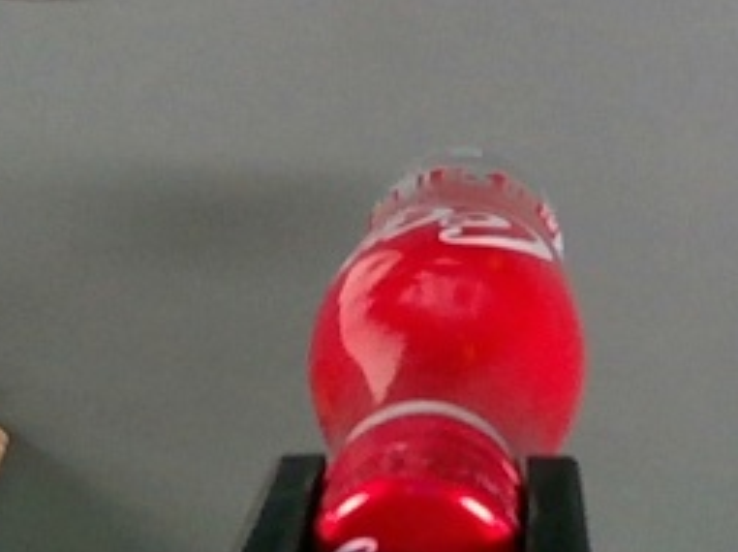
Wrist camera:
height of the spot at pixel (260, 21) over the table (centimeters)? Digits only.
0.0

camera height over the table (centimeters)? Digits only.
57.9

